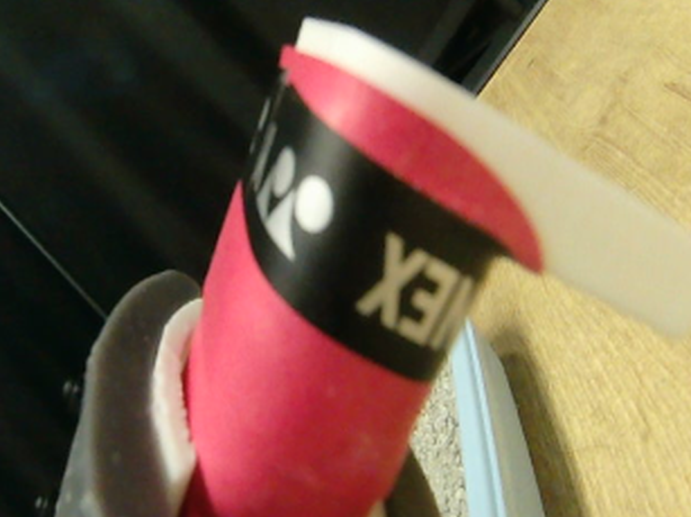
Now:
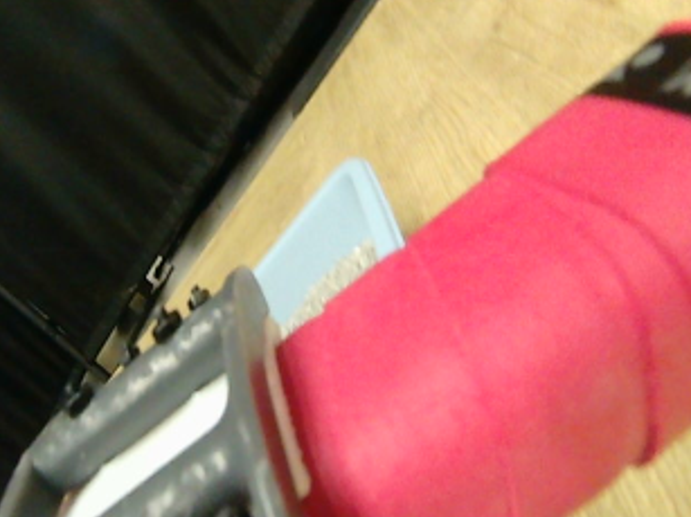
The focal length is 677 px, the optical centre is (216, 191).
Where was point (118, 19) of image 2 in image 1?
[237, 101]
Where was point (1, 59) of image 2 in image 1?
[131, 142]
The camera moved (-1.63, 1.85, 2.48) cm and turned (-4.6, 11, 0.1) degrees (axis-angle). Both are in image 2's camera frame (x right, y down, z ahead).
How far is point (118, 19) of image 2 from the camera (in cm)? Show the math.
In image 1: (237, 101)
Lens distortion: small
Without the rotation = (237, 101) rotated by (4.6, -11, -0.1) degrees = (105, 43)
Parallax in y = 43 - 19 = 24 px
Pixels from centre = 43 - 191 = -148 px
Depth = (focal length · move down - pixels from centre · move ahead) / parallax = (677 · 1.85 - (-148) · 2.48) / 24 = (1252.45 - (-367.04)) / 24 = 1619.49 / 24 = 67.5 cm
